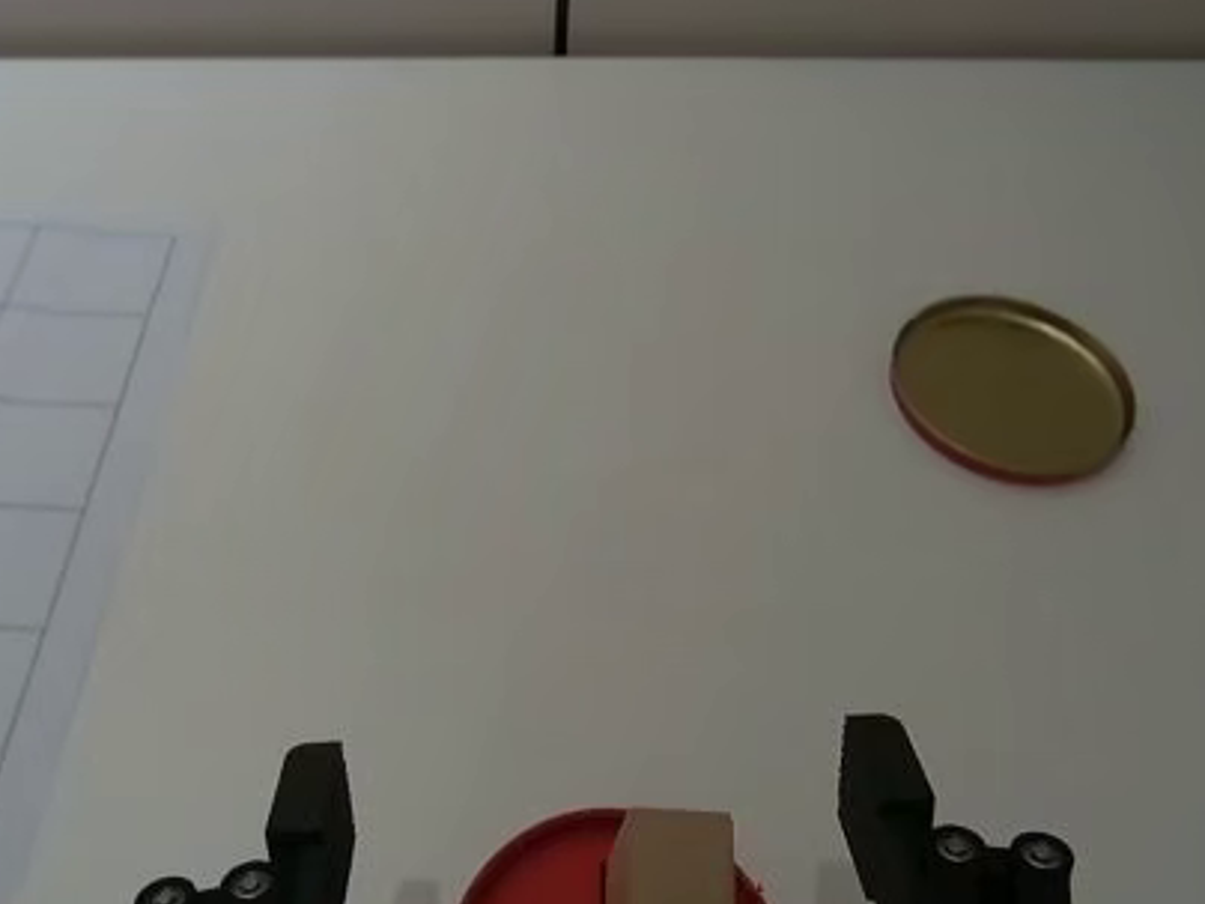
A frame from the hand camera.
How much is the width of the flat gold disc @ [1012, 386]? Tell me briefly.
Close to 68 millimetres.
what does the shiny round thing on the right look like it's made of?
it looks like it's made of metal.
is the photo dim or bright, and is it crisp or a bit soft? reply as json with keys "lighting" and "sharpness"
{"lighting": "dim", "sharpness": "a bit soft"}
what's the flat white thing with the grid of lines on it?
it looks like a sheet of paper with a grid drawn or printed on it.
